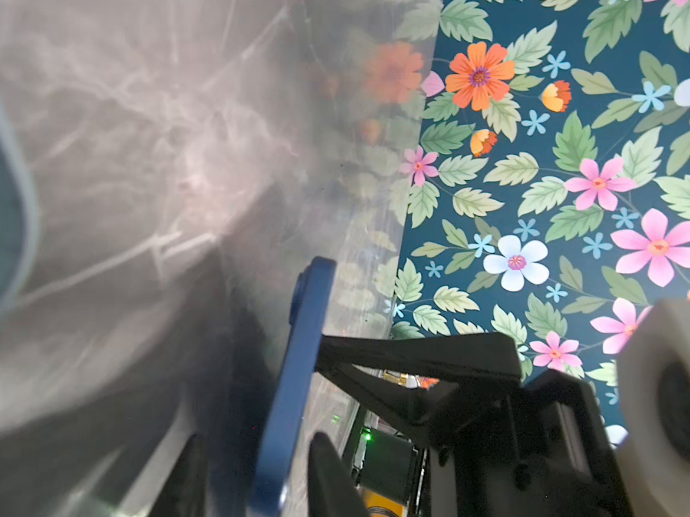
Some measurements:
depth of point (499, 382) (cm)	14.3
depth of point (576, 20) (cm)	57.5
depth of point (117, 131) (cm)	5.9
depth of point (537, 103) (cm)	62.0
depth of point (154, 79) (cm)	6.5
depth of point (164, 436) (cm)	9.5
